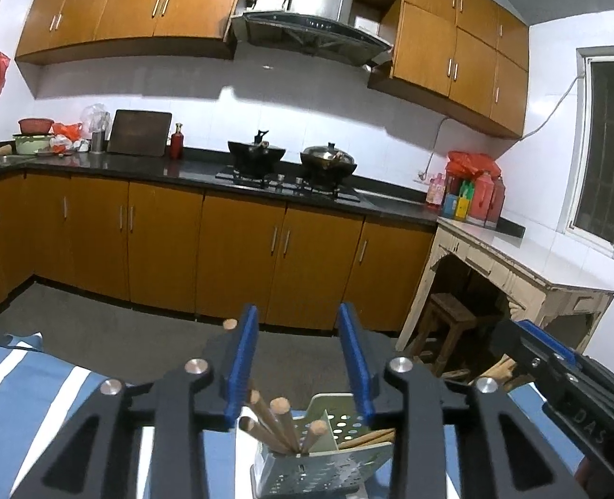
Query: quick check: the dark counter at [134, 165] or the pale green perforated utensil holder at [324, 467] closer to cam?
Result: the pale green perforated utensil holder
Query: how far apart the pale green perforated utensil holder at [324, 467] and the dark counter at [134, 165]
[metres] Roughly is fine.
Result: 1.53 m
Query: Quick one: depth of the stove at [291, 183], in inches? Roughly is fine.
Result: 58 in
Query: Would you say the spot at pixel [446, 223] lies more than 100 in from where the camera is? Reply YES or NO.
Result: NO
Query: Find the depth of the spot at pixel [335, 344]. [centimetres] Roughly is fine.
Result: 159 cm
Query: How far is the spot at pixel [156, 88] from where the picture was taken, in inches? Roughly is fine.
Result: 59 in
